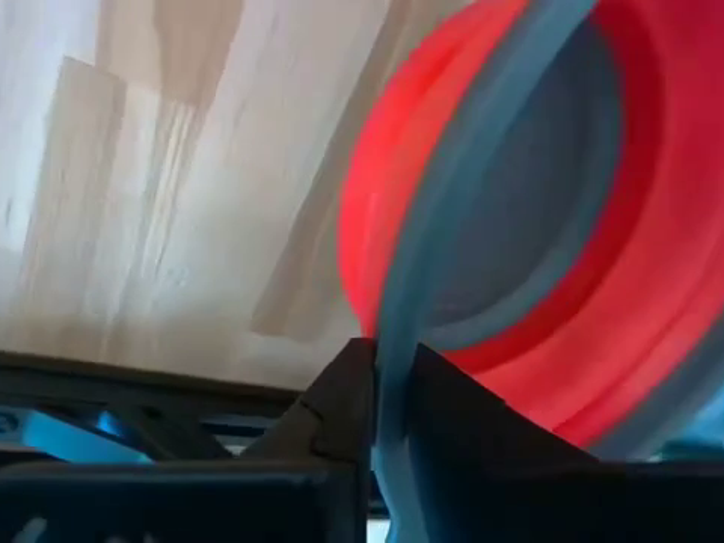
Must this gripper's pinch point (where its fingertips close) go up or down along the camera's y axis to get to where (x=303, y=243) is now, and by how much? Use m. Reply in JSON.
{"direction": "up", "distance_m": 0.032}

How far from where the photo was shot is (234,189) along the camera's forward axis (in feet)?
0.59

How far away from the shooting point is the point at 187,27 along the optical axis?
5.84 inches

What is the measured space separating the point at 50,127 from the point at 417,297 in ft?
0.44

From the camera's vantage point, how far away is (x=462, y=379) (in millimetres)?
86

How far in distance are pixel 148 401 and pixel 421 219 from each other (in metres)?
0.16

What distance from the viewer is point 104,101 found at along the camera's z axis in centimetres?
15.1

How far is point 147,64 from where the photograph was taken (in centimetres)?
14.9

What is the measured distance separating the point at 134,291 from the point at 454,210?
15.0 centimetres

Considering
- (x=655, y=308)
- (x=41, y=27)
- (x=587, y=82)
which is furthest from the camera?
(x=655, y=308)

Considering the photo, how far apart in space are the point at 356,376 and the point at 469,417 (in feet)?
0.07

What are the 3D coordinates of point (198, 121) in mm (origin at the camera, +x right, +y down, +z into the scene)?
(-56, -51, 164)

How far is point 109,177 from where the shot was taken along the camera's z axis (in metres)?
0.16

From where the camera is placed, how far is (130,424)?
0.596 feet

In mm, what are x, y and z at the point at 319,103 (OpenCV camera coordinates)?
(-16, -60, 174)

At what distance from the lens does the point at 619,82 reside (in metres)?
0.16

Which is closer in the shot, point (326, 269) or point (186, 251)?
point (186, 251)

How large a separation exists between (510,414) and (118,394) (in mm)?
172

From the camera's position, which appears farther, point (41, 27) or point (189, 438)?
point (189, 438)

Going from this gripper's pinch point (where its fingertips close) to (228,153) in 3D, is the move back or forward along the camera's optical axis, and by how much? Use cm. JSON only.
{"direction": "forward", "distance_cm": 6.3}

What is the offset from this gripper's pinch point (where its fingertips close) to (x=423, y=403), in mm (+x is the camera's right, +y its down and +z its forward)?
(5, 2, -28)

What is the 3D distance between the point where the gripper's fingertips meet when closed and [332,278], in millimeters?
110

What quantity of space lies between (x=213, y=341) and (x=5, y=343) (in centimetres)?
7.9

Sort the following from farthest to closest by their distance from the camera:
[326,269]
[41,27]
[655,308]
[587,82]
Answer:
[326,269]
[655,308]
[587,82]
[41,27]

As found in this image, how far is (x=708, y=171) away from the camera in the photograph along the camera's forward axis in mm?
172

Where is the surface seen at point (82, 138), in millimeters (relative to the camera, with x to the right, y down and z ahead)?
(-91, -43, 154)
